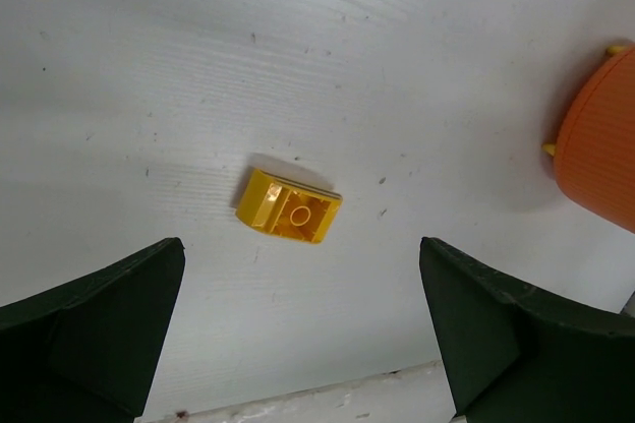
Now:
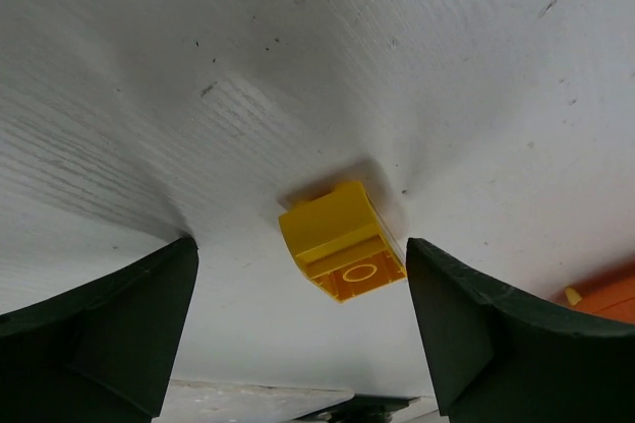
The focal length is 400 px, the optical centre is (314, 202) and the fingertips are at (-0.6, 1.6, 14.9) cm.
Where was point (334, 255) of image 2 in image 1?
[273, 213]
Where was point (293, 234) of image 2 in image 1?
[244, 215]
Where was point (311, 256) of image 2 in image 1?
[261, 221]
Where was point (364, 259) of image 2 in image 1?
[294, 205]
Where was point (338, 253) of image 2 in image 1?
[273, 210]
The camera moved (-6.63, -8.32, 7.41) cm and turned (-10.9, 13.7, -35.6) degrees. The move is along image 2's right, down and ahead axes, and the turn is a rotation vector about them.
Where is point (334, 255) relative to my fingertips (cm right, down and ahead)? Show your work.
Same point in image 1: (273, 213)
Lens distortion: small
With the camera's turn undone = (273, 213) rotated by (10.9, -13.7, 35.6) degrees = (202, 81)
Disparity in y = 81 - 255 = -174 px
Pixels from centre = 81 - 202 = -121 px
Depth = (focal length * move down - pixels from centre * move ahead) / disparity = (400 * (-8.32) - (-121) * 7.41) / (-174) = (-3328 - (-896.61)) / (-174) = -2431.39 / (-174) = 14.0 cm
Right of the camera = (x - centre x) * depth / focal length = (334 - 314) * 14.0 / 400 = 0.7 cm
Down from the camera = (y - centre y) * depth / focal length = (255 - 202) * 14.0 / 400 = 1.9 cm
Offset = (right, down, depth) - fingertips = (0.7, 1.9, 14.0) - (-0.6, 1.6, 14.9) = (1.3, 0.3, -0.9) cm
Between the fingers? yes
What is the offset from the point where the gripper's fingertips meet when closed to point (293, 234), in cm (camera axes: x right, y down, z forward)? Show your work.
Same point in image 1: (244, 215)
Lens distortion: small
With the camera's turn undone = (244, 215) rotated by (10.9, -13.7, 35.6) degrees = (173, 63)
Disparity in y = 63 - 234 = -171 px
Pixels from centre = 63 - 202 = -139 px
Depth = (focal length * move down - pixels from centre * move ahead) / disparity = (400 * (-8.32) - (-139) * 7.41) / (-171) = (-3328 - (-1029.99)) / (-171) = -2298.01 / (-171) = 13.4 cm
Right of the camera = (x - centre x) * depth / focal length = (293 - 314) * 13.4 / 400 = -0.7 cm
Down from the camera = (y - centre y) * depth / focal length = (234 - 202) * 13.4 / 400 = 1.1 cm
Offset = (right, down, depth) - fingertips = (-0.7, 1.1, 13.4) - (-0.6, 1.6, 14.9) = (-0.1, -0.5, -1.5) cm
Between the fingers? maybe
